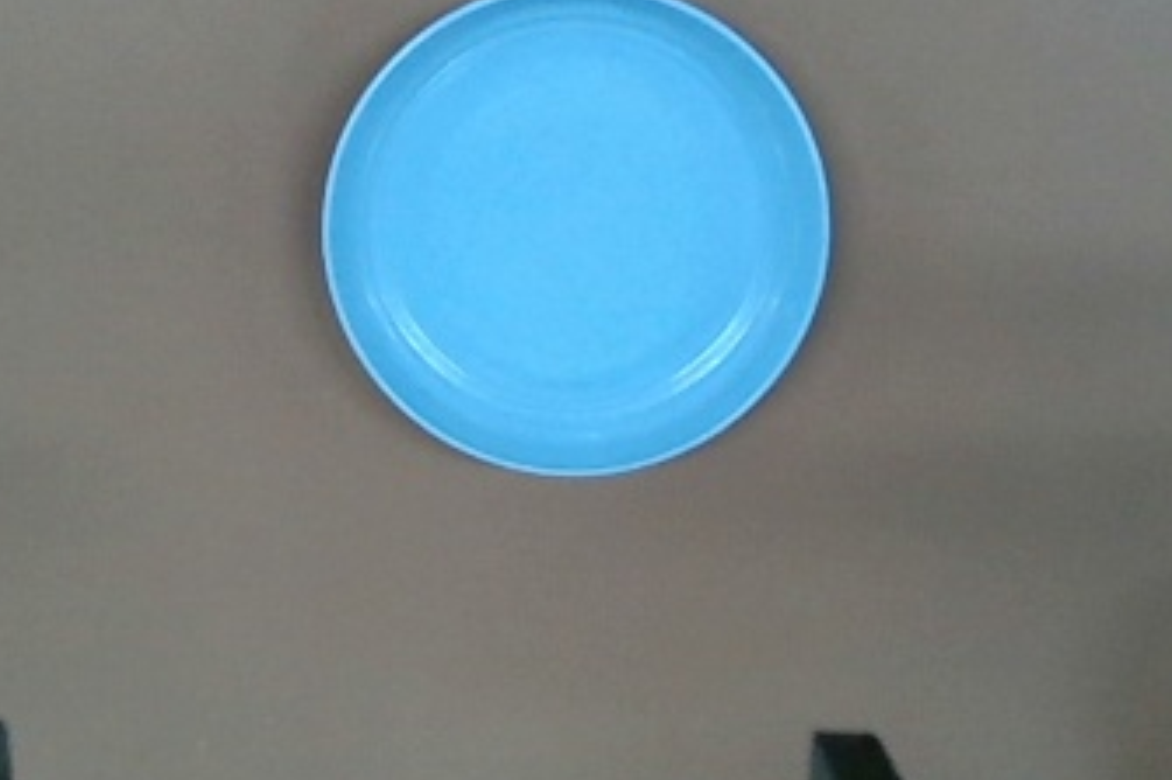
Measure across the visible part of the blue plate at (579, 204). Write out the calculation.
Real size ≈ 19.8 cm
Edges: (327, 227), (827, 227)
Size in pixels = 827 - 327 = 500 px
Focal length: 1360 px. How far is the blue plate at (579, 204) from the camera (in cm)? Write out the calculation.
Distance from the camera = focal length * real size / size in pixels = 1360 * 19.8 / 500 = 53.9 cm
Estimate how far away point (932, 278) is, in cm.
55.6
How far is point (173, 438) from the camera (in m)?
0.576
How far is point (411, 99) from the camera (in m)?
0.534
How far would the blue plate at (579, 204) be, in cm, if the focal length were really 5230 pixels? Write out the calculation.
Distance from the camera = focal length * real size / size in pixels = 5230 * 19.8 / 500 = 207.1 cm
